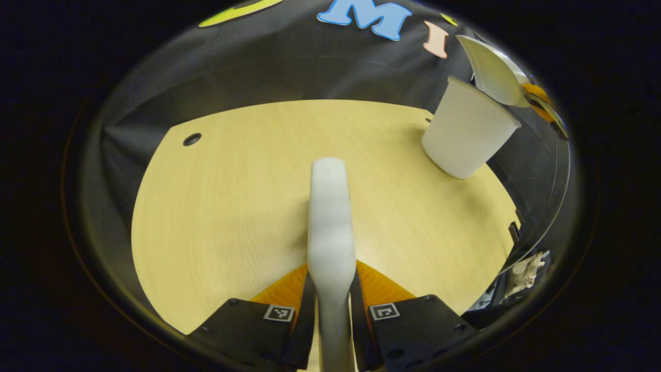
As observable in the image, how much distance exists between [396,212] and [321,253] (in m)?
0.20

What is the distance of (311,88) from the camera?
0.47m

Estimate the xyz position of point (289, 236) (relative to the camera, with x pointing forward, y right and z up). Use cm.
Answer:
(21.7, -5.7, -7.9)

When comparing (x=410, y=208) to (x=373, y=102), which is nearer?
(x=410, y=208)

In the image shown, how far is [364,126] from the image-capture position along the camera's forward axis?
0.43 m

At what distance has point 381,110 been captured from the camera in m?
0.53

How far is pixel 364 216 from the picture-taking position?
25.3cm

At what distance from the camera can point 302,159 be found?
31.3 cm

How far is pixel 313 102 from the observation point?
0.49 metres

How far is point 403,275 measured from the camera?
0.20 metres

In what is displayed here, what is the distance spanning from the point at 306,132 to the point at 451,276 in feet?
1.54

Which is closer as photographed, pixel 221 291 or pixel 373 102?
pixel 221 291

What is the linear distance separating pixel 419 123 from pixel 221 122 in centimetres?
69.3

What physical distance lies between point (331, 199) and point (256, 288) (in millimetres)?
172

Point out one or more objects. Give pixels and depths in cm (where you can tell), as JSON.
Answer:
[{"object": "dustpan", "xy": [490, 73]}, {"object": "white broom", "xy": [331, 221], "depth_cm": 12.5}, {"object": "garbage bin", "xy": [467, 135]}, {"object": "worktop", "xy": [221, 207], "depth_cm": 22.5}]

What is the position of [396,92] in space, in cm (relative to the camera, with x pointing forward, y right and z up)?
(55.2, 28.7, 46.8)

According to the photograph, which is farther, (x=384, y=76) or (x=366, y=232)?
(x=384, y=76)

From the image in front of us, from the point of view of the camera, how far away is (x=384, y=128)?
0.44m
